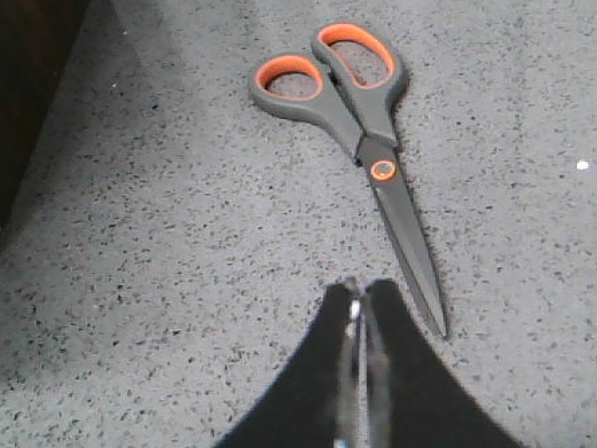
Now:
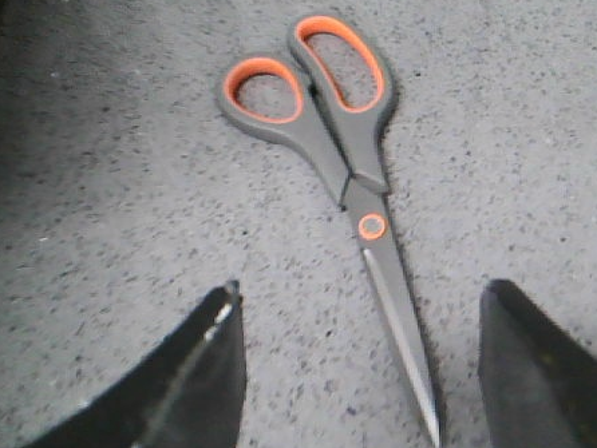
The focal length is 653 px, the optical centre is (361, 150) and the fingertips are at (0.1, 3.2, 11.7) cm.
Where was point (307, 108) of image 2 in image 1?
[327, 90]
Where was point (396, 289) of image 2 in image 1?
[406, 219]
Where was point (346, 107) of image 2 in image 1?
[360, 86]
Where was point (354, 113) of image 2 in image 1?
[367, 89]
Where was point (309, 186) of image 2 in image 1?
[328, 150]
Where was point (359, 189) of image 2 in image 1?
[372, 144]
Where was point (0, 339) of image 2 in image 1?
[53, 275]
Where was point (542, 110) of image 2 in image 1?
[540, 82]
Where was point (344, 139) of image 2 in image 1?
[359, 109]
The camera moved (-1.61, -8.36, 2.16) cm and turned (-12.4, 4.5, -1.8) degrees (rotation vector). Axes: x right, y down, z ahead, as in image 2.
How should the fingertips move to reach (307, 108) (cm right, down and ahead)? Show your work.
In image 1: (327, 90)
Lens distortion: small
Corrected for the turn = (327, 90) rotated by (12.4, -4.5, 1.8) degrees = (277, -61)
Shift in y = -61 − 108 = -169 px
Pixels from centre = -61 − 150 = -211 px
Depth = (focal length × move down − pixels from centre × move ahead) / shift = (653 × (-8.36) − (-211) × 2.16) / (-169) = (-5459.08 − (-455.76)) / (-169) = -5003.32 / (-169) = 29.6 cm
Right of the camera = (x − centre x) × depth / focal length = (307 − 361) × 29.6 / 653 = -2.4 cm
Down from the camera = (y − centre y) × depth / focal length = (108 − 150) × 29.6 / 653 = -1.9 cm
From the fingertips = (right, down, depth) − fingertips = (-2.4, -1.9, 29.6) − (0.1, 3.2, 11.7) = (-2.5, -5.1, 17.9) cm
Between the fingers? no
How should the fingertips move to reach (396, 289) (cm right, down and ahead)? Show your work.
In image 1: (406, 219)
Lens distortion: small
Corrected for the turn = (406, 219) rotated by (12.4, -4.5, 1.8) degrees = (355, 78)
Shift in y = 78 − 289 = -211 px
Pixels from centre = 78 − 150 = -72 px
Depth = (focal length × move down − pixels from centre × move ahead) / shift = (653 × (-8.36) − (-72) × 2.16) / (-211) = (-5459.08 − (-155.52)) / (-211) = -5303.56 / (-211) = 25.1 cm
Right of the camera = (x − centre x) × depth / focal length = (396 − 361) × 25.1 / 653 = 1.3 cm
Down from the camera = (y − centre y) × depth / focal length = (289 − 150) × 25.1 / 653 = 5.3 cm
From the fingertips = (right, down, depth) − fingertips = (1.3, 5.3, 25.1) − (0.1, 3.2, 11.7) = (1.2, 2.1, 13.4) cm
Between the fingers? no
